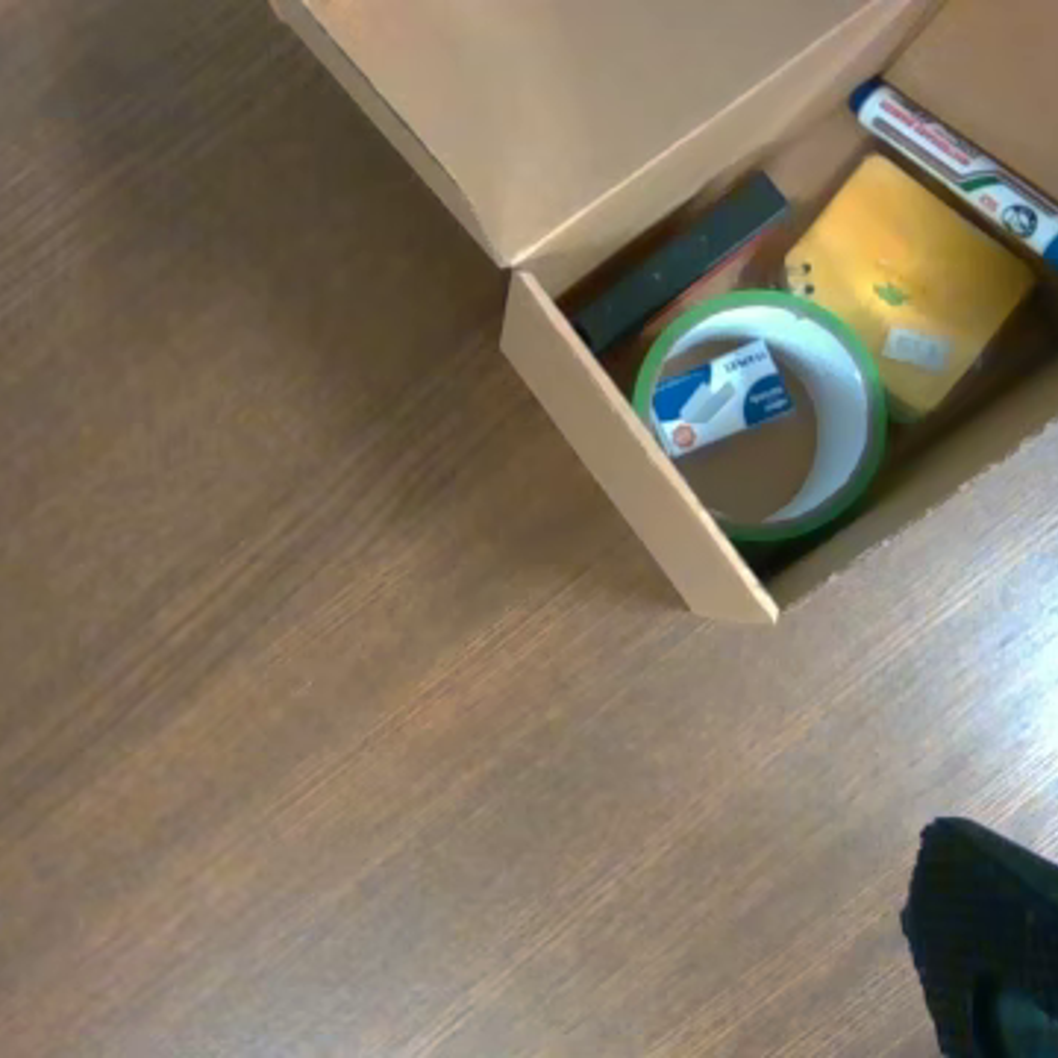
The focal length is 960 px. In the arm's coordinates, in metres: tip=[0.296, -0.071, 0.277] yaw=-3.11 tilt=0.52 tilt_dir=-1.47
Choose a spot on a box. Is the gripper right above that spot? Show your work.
Box: at (577, 113)
Going straight down, the gripper lands at: (482, 661)
Gap right in the image ≈ 0.029 m
Gap up in the image ≈ 0.176 m
Image right, in the arm's axes = (cos(yaw), sin(yaw)) = (cos(-3.11), sin(-3.11)) = (-1.000, -0.032)
Image up, in the arm's axes = (-sin(yaw), cos(yaw)) = (0.032, -1.000)
Move = gap right * image right + gap up * image up = 0.029 * (-1.000, -0.032) + 0.176 * (0.032, -1.000) = (-0.023, -0.177) m
New position = tip + move = (0.296, -0.071) + (-0.023, -0.177) = (0.273, -0.248) m
Length of the move = sqrt((-0.023)^2 + (-0.177)^2) = 0.178 m
Lined up (within 0.02 m)? 0.178 >= 0.02, so no
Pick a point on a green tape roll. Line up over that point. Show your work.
Green tape roll: at (818, 351)
Going straight down, the gripper lands at: (482, 661)
Gap right in the image ≈ 0.123 m
Gap up in the image ≈ 0.117 m
Image right, in the arm's axes = (cos(yaw), sin(yaw)) = (cos(-3.11), sin(-3.11)) = (-1.000, -0.032)
Image up, in the arm's axes = (-sin(yaw), cos(yaw)) = (0.032, -1.000)
Move = gap right * image right + gap up * image up = 0.123 * (-1.000, -0.032) + 0.117 * (0.032, -1.000) = (-0.119, -0.121) m
New position = tip + move = (0.296, -0.071) + (-0.119, -0.121) = (0.177, -0.192) m
Length of the move = sqrt((-0.119)^2 + (-0.121)^2) = 0.170 m
Lined up already (within 0.02 m)? 0.170 >= 0.02, so no
